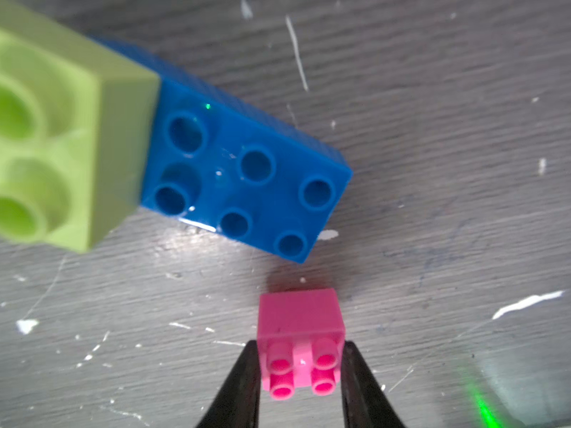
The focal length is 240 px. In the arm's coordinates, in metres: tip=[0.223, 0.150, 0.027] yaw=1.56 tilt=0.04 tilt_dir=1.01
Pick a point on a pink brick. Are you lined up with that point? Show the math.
Pink brick: pixel (299, 318)
Going straight down, the gripper lands at: (308, 352)
Error right in the image ≈ -0.004 m
Error up in the image ≈ 0.012 m
Image right, in the arm's axes = (cos(yaw), sin(yaw)) = (cos(1.56), sin(1.56)) = (0.011, 1.000)
Image up, in the arm's axes = (-sin(yaw), cos(yaw)) = (-1.000, 0.011)
Move = error right × image right + error up × image up = -0.004 × (0.011, 1.000) + 0.012 × (-1.000, 0.011) = (-0.012, -0.004) m
Target = tip + move = (0.223, 0.150) + (-0.012, -0.004) = (0.211, 0.146) m
Length of the move = √((-0.012)² + (-0.004)²) = 0.013 m
Lined up (within 0.02 m)? 0.013 < 0.02, so yes
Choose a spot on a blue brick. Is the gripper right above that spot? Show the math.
Blue brick: pixel (243, 173)
Going straight down, the gripper lands at: (308, 352)
Error right in the image ≈ -0.017 m
Error up in the image ≈ 0.071 m
Image right, in the arm's axes = (cos(yaw), sin(yaw)) = (cos(1.56), sin(1.56)) = (0.011, 1.000)
Image up, in the arm's axes = (-sin(yaw), cos(yaw)) = (-1.000, 0.011)
Move = error right × image right + error up × image up = -0.017 × (0.011, 1.000) + 0.071 × (-1.000, 0.011) = (-0.071, -0.016) m
Target = tip + move = (0.223, 0.150) + (-0.071, -0.016) = (0.152, 0.134) m
Length of the move = √((-0.071)² + (-0.016)²) = 0.073 m
Lined up (within 0.02 m)? 0.073 ≥ 0.02, so no
